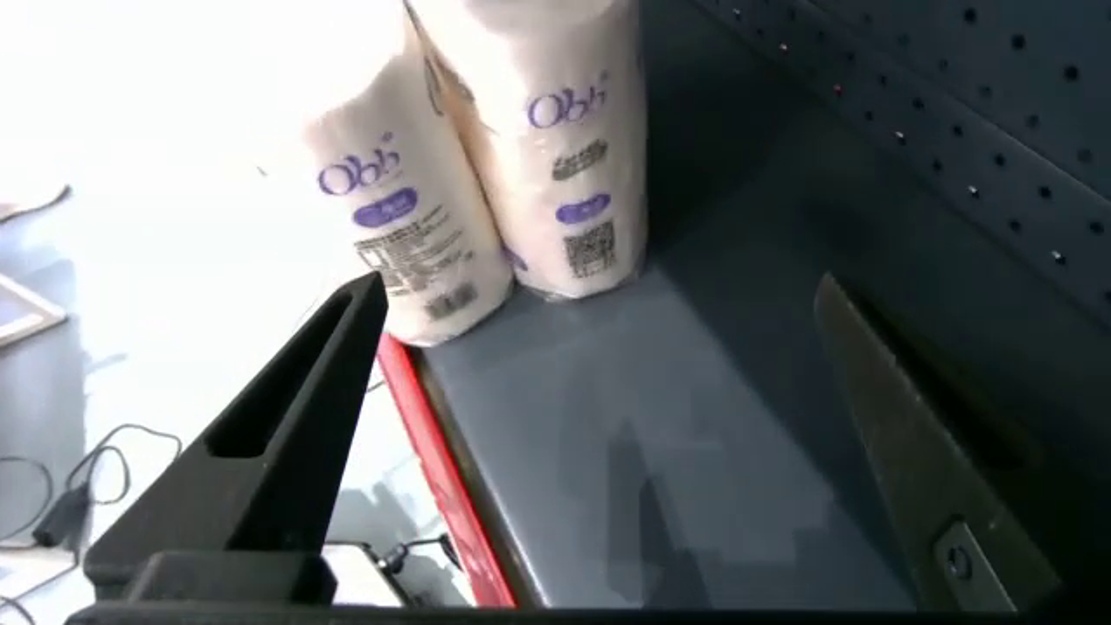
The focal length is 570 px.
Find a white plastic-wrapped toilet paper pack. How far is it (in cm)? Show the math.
Location: (387, 174)
Opposite edges: (311, 192), (456, 133)
Apparent span = sqrt((456 - 311)^2 + (192 - 133)^2) = 157 px
Real span: about 6.0 cm
Distance = focal length * real span / apparent span = 570 * 6.0 / 157 = 21.8 cm
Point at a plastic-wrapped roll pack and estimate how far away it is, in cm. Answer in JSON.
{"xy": [539, 58], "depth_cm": 18.9}
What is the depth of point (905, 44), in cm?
31.1
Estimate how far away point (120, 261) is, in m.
1.570
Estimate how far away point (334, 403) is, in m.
0.098
